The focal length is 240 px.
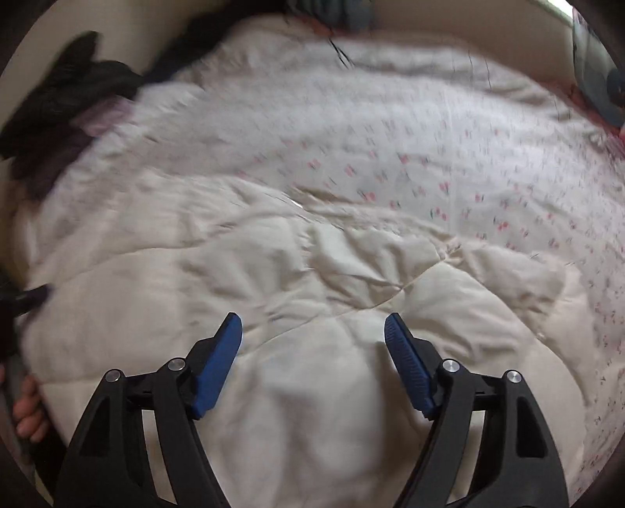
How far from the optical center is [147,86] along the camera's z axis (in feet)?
1.282

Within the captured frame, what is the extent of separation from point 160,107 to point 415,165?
578 mm

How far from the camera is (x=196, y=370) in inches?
2.86

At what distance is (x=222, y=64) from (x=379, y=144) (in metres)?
0.619

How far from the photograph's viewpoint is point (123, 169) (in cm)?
32.8

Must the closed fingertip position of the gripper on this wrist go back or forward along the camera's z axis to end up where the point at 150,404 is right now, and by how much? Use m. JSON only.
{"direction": "back", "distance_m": 0.070}

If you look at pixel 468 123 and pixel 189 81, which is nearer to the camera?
pixel 468 123

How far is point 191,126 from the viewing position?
14.66 inches

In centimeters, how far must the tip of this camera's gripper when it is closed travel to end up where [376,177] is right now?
20.0

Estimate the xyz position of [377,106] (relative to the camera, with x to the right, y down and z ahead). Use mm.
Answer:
(116, -270, 356)

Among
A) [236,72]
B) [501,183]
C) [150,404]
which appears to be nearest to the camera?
[150,404]

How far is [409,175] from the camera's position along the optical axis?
259mm

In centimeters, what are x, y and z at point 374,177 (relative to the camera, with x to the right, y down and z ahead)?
(7.1, -9.2, 26.2)

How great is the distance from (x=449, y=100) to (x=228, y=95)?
0.504 m

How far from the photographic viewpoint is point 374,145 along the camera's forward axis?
29.3 cm

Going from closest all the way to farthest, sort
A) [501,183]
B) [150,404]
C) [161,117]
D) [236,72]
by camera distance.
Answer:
[150,404] < [501,183] < [161,117] < [236,72]

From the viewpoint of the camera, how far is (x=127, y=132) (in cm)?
35.6

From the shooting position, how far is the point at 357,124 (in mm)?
327

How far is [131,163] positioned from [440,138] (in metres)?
0.535

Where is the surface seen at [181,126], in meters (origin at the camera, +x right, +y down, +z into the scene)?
(-0.266, -0.267, 0.382)

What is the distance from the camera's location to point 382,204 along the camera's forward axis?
0.241 meters

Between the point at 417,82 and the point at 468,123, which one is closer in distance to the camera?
the point at 468,123

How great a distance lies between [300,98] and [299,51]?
0.340 m

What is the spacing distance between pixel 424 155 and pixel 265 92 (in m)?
0.401

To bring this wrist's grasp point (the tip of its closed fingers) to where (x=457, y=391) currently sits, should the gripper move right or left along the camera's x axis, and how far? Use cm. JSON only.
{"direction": "right", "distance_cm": 4.6}

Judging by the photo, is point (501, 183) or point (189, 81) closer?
point (501, 183)

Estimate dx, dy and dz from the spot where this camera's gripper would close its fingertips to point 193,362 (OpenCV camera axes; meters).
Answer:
(-0.046, 0.003, -0.053)
